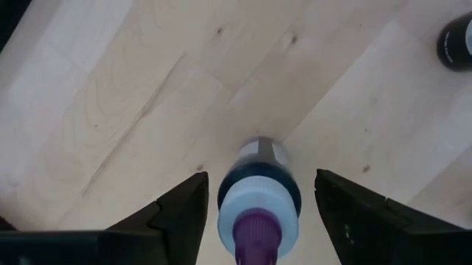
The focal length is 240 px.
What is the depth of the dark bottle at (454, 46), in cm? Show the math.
Real size ≈ 2.9 cm
Edges: (454, 20), (454, 70)
Size in the image = 70 - 20 = 50 px
Distance = focal length * real size / size in the image = 240 * 2.9 / 50 = 13.9 cm
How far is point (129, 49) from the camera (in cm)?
17.1
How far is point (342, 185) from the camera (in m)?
0.09
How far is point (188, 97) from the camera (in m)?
0.17
